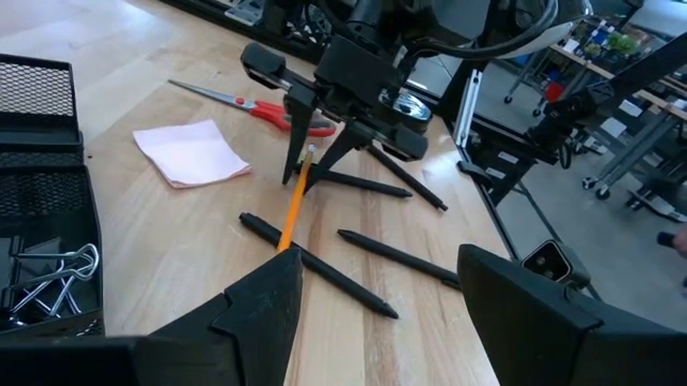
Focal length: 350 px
**If I crop the image to keep only what lies right of the gripper, will the orange pencil near [287, 235] still be in the crop? Answer in JSON.**
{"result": "no"}

**If the camera's near clipping plane were pushed steadily outward, which of the orange pencil near [287, 235] or the red-handled scissors near [261, 108] would get clipped first? Answer in JSON.**
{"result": "the orange pencil"}

**Is the sign of range_to(the black pen near [253, 223]) minus range_to(the red-handled scissors near [261, 108]) negative or positive? Answer in JSON.**
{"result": "negative"}

**Which is safer from a crop that removes the bottom part of the photo, the orange pencil near [287, 235] or the red-handled scissors near [261, 108]? Answer in JSON.**
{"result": "the red-handled scissors"}

